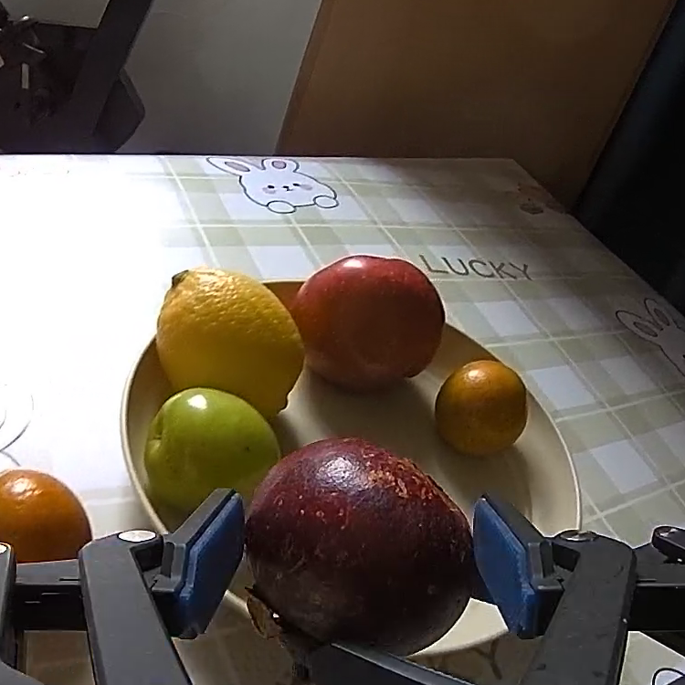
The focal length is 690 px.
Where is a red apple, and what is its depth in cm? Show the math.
Location: (370, 321)
Edge pixels: (348, 256), (392, 387)
Apparent size = sqrt((392 - 348)^2 + (387 - 256)^2) = 138 px
Actual size: about 6.2 cm
Distance = focal length * actual size / apparent size = 690 * 6.2 / 138 = 31.0 cm
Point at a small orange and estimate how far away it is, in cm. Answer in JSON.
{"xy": [481, 408], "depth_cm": 29.0}
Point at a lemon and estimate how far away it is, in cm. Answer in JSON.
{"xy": [228, 340], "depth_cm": 25.1}
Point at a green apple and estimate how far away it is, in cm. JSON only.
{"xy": [210, 445], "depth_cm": 22.2}
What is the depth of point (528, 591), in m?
0.099
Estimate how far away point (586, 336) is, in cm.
43.7
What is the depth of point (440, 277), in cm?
43.3
